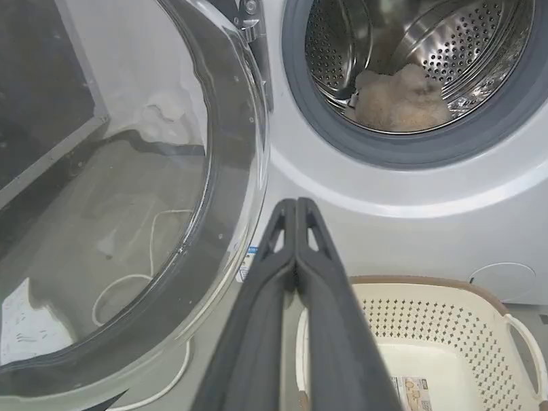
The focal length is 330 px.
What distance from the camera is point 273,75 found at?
0.430 m

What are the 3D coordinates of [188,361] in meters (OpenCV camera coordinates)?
(-0.154, 0.282, 0.626)

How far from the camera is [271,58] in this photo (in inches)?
16.41

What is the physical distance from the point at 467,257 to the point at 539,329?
8.82 inches

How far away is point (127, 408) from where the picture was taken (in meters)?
0.574

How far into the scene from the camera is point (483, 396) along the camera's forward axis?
48.6 centimetres

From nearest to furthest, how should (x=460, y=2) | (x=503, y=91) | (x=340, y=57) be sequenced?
(x=503, y=91), (x=460, y=2), (x=340, y=57)

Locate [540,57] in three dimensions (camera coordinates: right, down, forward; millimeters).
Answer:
(316, -176, 353)

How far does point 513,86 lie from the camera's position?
39.9 cm

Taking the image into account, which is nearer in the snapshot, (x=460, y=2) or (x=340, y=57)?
(x=460, y=2)

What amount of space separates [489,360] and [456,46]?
23.84 inches

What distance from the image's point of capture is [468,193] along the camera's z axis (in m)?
0.474

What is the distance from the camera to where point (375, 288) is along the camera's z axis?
0.536 meters

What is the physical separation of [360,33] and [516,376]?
68.5cm

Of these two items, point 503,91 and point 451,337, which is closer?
point 503,91

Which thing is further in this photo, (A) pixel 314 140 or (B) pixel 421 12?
(B) pixel 421 12

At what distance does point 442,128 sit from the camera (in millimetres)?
490

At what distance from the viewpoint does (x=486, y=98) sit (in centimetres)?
45.0

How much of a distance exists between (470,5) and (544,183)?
1.372ft

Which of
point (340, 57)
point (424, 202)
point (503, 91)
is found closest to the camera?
point (503, 91)

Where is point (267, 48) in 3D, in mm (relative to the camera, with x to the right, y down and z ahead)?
(-8, -197, 409)

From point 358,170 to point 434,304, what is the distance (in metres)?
0.260

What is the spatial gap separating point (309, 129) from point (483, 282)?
41.7cm
